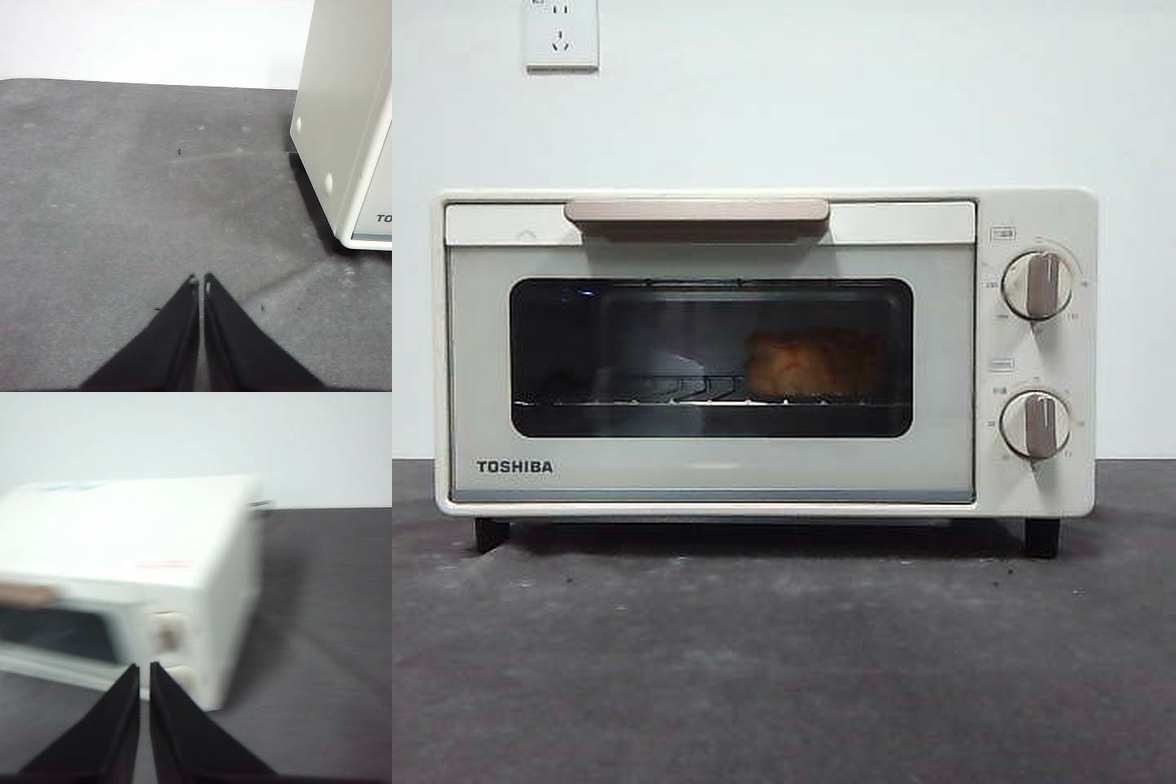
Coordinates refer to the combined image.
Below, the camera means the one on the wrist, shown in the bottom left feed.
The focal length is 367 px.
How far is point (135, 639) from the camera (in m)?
0.37
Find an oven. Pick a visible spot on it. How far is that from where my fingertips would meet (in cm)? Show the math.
Where the fingertips would meet: at (145, 675), depth ≈ 12.3 cm
Oven: at (112, 579), depth ≈ 32.6 cm
Ahead = object depth − fingertip depth = 32.6 − 12.3 = 20.3 cm
Right of the fingertips ≈ -2.8 cm
Down from the fingertips ≈ -3.6 cm
Distance = √(ahead² + right² + down²) = √(20.3² + (-2.8)² + (-3.6)²) = 20.8 cm
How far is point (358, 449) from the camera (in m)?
0.61
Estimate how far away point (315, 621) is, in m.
0.50
